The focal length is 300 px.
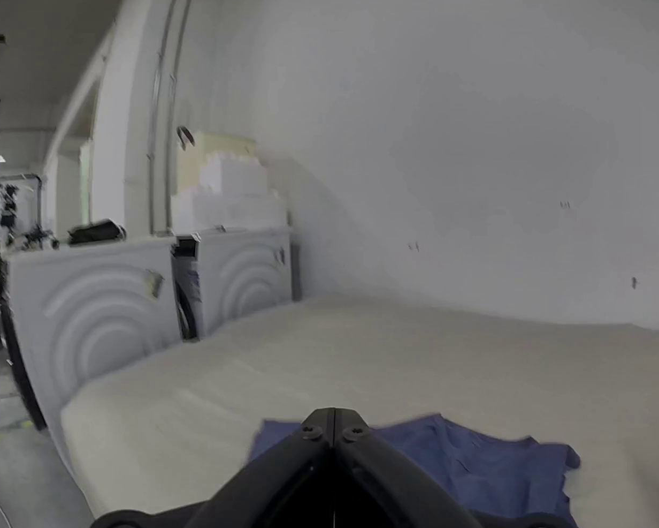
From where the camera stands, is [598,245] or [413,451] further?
[598,245]

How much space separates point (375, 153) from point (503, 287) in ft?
2.693

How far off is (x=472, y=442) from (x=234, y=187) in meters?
1.215

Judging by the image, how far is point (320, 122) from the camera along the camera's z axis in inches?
58.52

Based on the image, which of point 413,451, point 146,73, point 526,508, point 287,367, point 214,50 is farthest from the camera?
point 214,50

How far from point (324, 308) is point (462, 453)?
859mm

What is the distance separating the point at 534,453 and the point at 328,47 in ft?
6.077

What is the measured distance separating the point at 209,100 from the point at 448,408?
2.337m

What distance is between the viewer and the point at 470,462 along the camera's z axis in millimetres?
364

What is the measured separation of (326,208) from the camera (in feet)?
5.013

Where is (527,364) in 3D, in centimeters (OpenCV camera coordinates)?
(50.8, 25.2, 64.0)

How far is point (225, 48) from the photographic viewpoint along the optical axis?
183.0 cm

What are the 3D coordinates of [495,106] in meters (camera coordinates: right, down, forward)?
(0.677, -0.661, 1.027)

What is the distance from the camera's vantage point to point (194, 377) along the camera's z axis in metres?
0.662

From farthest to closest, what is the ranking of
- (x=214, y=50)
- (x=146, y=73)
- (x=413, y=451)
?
(x=214, y=50)
(x=146, y=73)
(x=413, y=451)

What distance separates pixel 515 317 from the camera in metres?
1.085

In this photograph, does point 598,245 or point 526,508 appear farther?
point 598,245

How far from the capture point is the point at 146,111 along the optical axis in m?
1.539

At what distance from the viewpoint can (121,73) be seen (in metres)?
1.490

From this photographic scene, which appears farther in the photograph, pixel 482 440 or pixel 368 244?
pixel 368 244

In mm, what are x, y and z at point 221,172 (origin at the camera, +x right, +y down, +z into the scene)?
(-443, -379, 1161)

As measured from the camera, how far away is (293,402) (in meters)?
0.568

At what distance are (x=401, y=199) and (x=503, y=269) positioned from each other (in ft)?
1.758
